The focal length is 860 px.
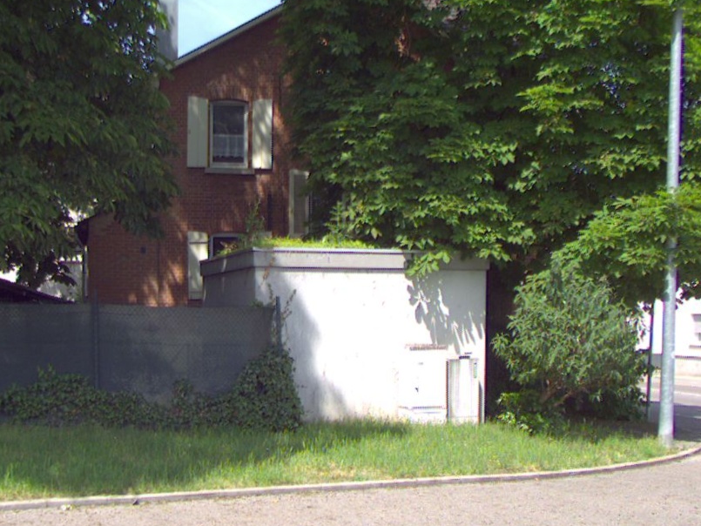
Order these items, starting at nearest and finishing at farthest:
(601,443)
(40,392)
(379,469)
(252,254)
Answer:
1. (379,469)
2. (40,392)
3. (601,443)
4. (252,254)

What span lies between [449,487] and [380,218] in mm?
5611

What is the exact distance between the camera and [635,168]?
13043 mm

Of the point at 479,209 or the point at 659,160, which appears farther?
the point at 659,160

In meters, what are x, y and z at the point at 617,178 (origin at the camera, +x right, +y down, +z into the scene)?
(3.49, -1.05, 12.97)

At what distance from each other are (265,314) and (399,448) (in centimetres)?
247

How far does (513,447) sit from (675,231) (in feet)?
11.6

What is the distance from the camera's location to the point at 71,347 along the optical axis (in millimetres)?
10125

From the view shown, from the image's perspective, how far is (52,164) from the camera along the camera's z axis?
9.68m

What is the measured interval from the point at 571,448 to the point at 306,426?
9.59 ft

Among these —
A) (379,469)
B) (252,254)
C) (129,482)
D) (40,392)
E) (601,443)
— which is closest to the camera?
(129,482)

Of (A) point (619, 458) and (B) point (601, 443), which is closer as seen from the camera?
(A) point (619, 458)

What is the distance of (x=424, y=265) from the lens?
41.9ft

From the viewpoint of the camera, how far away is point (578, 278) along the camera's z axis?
1156 centimetres

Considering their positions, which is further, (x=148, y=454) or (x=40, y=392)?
(x=40, y=392)

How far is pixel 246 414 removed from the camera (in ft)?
33.8

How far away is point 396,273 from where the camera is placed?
42.5 feet

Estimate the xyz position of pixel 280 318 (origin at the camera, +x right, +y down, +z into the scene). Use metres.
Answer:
(-0.84, 0.64, 10.59)

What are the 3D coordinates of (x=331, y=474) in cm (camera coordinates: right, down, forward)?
(-17, 185, 791)

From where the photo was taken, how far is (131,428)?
9771 millimetres

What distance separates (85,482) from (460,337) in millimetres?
7523

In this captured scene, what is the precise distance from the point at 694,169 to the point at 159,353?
7.25m

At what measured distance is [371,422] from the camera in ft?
35.5
